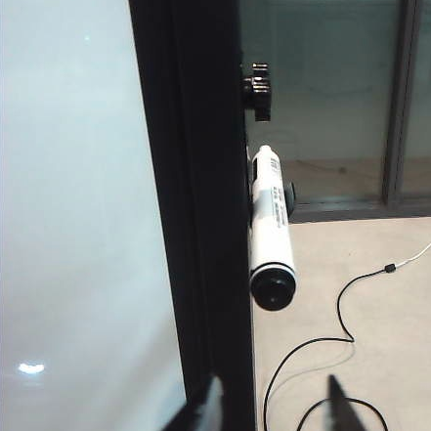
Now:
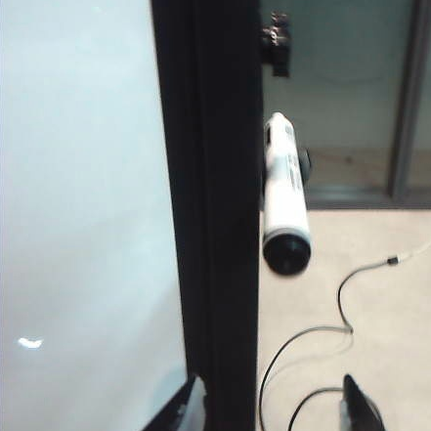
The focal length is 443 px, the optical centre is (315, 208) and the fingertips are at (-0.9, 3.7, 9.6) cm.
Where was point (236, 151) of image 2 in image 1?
[223, 192]
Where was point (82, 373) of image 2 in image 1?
[84, 396]
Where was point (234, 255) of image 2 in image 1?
[226, 284]
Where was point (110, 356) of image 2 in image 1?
[112, 379]
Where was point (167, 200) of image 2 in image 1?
[159, 232]
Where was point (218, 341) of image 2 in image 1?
[215, 365]
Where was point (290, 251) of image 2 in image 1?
[276, 286]
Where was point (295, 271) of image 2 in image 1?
[280, 305]
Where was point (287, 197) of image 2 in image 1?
[273, 233]
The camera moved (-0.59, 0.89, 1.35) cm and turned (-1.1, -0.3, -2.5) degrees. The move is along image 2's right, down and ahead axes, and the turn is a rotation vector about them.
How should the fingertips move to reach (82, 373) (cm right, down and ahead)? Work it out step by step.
Same point in image 1: (84, 396)
Lens distortion: small
Without the rotation = (84, 396) rotated by (1.1, 0.3, 2.5) degrees = (81, 375)
Shift in y = 375 - 373 = 2 px, too small to triangulate
Depth: about 23.4 cm
Right of the camera = (x - centre x) * depth / focal length = (82 - 315) * 23.4 / 443 = -12.3 cm
Down from the camera = (y - centre y) * depth / focal length = (373 - 208) * 23.4 / 443 = 8.7 cm
From the fingertips = (right, down, depth) - fingertips = (-12.3, 8.7, 23.4) - (-0.9, 3.7, 9.6) = (-11.4, 5.0, 13.8) cm
Between the fingers? no
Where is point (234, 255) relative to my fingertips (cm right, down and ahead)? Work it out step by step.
Same point in image 1: (226, 284)
Lens distortion: small
Without the rotation = (226, 284) rotated by (1.1, 0.3, 2.5) degrees = (226, 271)
Shift in y = 271 - 255 = 16 px
Pixels from centre = 271 - 208 = 63 px
Depth = (focal length * move down - pixels from centre * move ahead) / shift = (443 * 0.89 - 63 * 1.35) / 16 = (394.27 - 85.05) / 16 = 309.22 / 16 = 19.3 cm
Right of the camera = (x - centre x) * depth / focal length = (234 - 315) * 19.3 / 443 = -3.5 cm
Down from the camera = (y - centre y) * depth / focal length = (255 - 208) * 19.3 / 443 = 2.0 cm
From the fingertips = (right, down, depth) - fingertips = (-3.5, 2.0, 19.3) - (-0.9, 3.7, 9.6) = (-2.6, -1.7, 9.7) cm
Between the fingers? no
